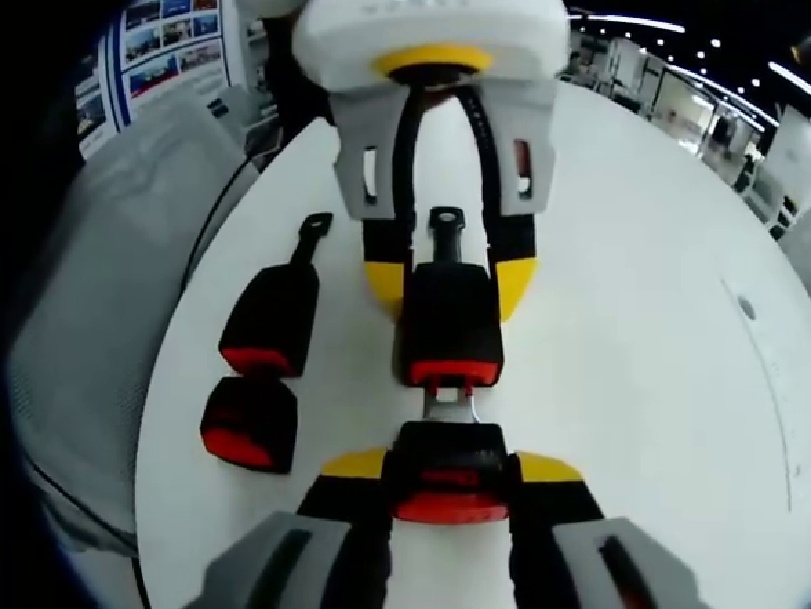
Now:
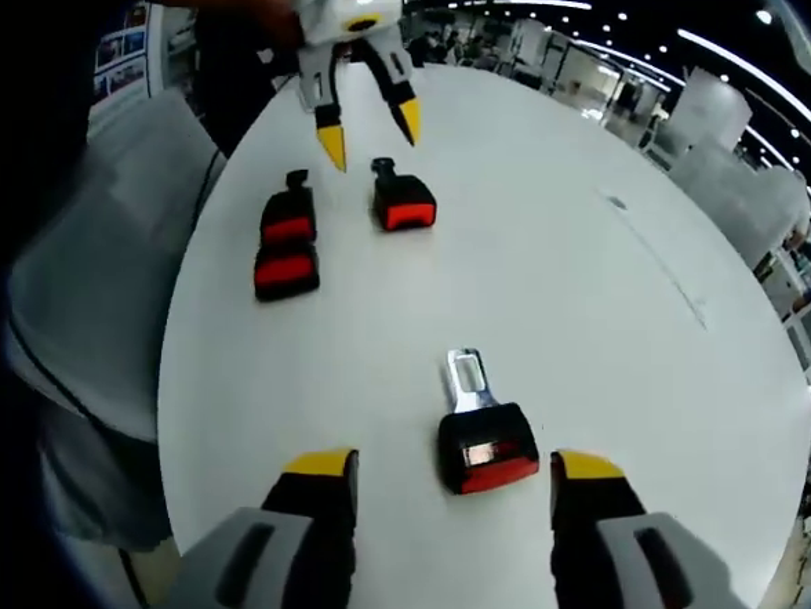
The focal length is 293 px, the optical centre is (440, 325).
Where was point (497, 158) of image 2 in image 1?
[610, 222]
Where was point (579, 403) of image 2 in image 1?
out of view
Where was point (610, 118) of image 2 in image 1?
[705, 152]
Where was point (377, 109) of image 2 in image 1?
[458, 125]
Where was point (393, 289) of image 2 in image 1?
hidden
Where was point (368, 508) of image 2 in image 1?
out of view
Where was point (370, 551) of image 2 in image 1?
out of view
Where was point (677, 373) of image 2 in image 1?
out of view
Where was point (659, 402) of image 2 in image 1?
out of view
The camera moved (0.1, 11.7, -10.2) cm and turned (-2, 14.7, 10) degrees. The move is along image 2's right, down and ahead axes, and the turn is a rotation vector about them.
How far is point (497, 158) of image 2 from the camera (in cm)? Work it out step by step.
Match in image 1: (610, 222)
Lens distortion: too large to triangulate
Depth: about 40.5 cm
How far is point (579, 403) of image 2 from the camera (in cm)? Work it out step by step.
Match in image 1: out of view, so can't triangulate
Depth: about 19.4 cm
